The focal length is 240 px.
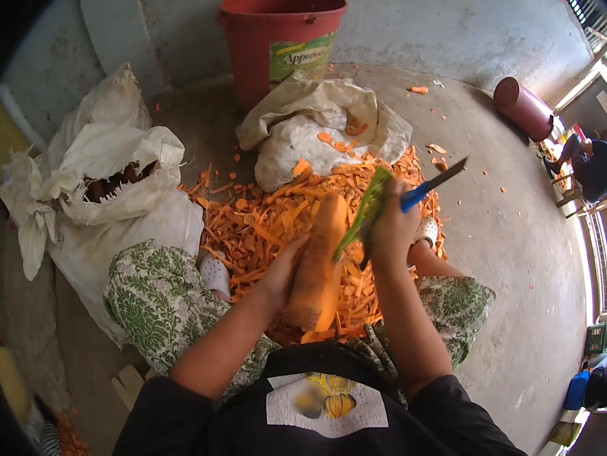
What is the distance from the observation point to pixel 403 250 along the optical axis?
0.813 ft

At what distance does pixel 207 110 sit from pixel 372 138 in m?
0.741

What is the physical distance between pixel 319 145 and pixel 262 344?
64.2 centimetres

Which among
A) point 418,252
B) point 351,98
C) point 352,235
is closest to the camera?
point 352,235

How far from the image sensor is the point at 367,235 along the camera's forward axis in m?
0.272

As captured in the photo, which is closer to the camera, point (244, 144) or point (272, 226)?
point (272, 226)

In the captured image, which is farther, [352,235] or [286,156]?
[286,156]

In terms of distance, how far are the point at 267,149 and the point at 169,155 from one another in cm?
43.0

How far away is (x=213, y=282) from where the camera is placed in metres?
0.658

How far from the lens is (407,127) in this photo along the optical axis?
2.461ft

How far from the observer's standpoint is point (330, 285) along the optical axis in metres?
0.293

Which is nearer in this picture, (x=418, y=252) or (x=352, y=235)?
(x=352, y=235)

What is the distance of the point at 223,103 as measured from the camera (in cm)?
92.0

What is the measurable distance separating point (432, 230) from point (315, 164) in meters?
0.499

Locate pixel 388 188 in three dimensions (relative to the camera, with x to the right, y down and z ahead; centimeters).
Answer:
(9.8, -4.7, 25.6)

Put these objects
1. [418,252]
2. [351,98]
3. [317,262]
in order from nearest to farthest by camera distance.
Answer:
1. [317,262]
2. [418,252]
3. [351,98]

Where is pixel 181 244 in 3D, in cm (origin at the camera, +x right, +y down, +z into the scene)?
(-32.6, 4.0, 56.4)

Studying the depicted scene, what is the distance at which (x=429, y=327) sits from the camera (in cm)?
25.0

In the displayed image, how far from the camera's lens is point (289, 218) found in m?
0.653

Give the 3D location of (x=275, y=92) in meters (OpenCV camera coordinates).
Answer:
(-0.109, -0.481, 0.731)

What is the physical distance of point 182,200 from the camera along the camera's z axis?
0.586 meters

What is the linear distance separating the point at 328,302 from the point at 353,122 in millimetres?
811

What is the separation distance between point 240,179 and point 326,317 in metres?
0.687
